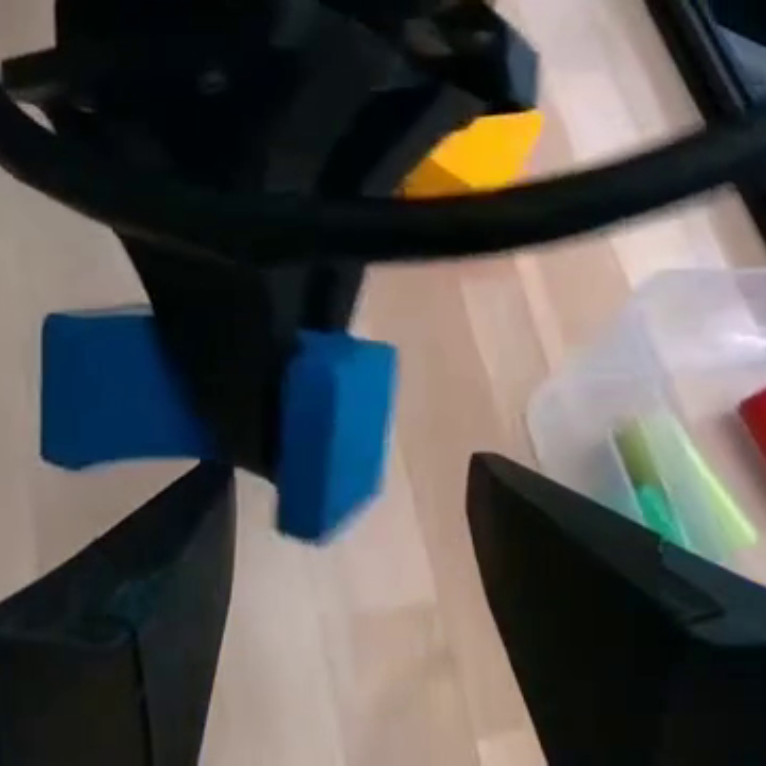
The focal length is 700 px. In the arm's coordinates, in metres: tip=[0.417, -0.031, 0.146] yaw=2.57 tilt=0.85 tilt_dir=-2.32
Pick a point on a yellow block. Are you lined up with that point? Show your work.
Yellow block: pixel (477, 160)
Spot straight below the gripper: (350, 502)
Offset right in the picture ≈ 0.097 m
Offset up in the picture ≈ 0.195 m
Picture right, in the arm's axes = (cos(yaw), sin(yaw)) = (cos(2.57), sin(2.57)) = (-0.841, 0.541)
Picture up, in the arm's axes = (-sin(yaw), cos(yaw)) = (-0.541, -0.841)
Move = offset right · picture right + offset up · picture up = 0.097 · (-0.841, 0.541) + 0.195 · (-0.541, -0.841) = (-0.187, -0.112) m
Target = tip + move = (0.417, -0.031) + (-0.187, -0.112) = (0.230, -0.143) m
Length of the move = √((-0.187)² + (-0.112)²) = 0.218 m
Lined up (within 0.02 m)? 0.218 ≥ 0.02, so no
